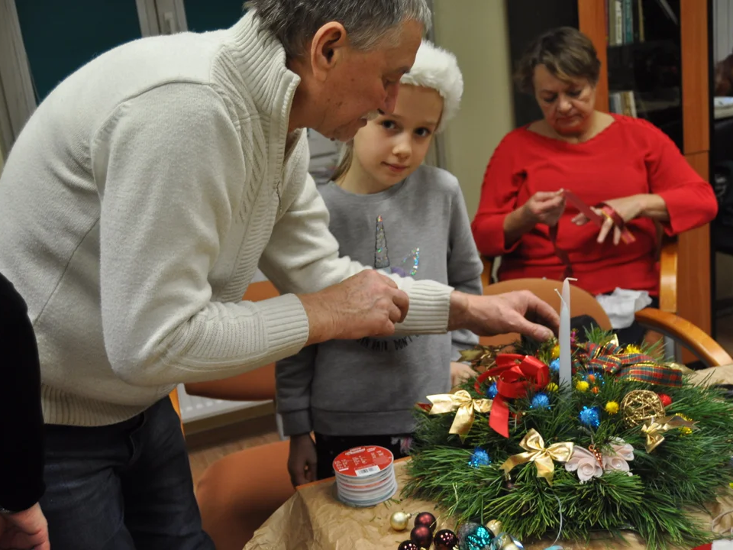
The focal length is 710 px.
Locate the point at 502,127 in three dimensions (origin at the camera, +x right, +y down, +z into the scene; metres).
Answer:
(0.64, -0.70, 3.36)

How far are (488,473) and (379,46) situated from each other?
0.58 metres

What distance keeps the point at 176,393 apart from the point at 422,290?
701 millimetres

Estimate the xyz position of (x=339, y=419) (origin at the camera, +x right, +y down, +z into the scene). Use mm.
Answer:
(-55, 292, 1423)

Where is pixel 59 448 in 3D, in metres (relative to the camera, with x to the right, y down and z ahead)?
(-0.44, 0.25, 1.02)

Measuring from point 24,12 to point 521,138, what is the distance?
1.90m

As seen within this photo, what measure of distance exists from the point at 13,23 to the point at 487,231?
6.24 feet

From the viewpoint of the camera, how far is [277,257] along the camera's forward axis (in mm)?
1290

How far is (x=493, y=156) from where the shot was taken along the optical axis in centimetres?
253

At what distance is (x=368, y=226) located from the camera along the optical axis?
145cm

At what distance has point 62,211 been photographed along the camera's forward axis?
921 mm

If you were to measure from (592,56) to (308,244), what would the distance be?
58.6 inches

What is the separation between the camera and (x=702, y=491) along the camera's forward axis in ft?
2.98

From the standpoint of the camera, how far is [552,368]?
3.45 feet

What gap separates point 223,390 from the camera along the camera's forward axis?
200 centimetres

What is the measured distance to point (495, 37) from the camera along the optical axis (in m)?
3.26

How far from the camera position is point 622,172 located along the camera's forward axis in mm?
2351

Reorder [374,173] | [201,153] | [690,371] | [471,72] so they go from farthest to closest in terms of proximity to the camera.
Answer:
[471,72] → [374,173] → [690,371] → [201,153]

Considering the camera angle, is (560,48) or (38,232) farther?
(560,48)

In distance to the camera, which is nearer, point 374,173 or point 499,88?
point 374,173

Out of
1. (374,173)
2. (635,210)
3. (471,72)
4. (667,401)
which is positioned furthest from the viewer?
(471,72)

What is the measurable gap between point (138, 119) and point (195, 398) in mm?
2391
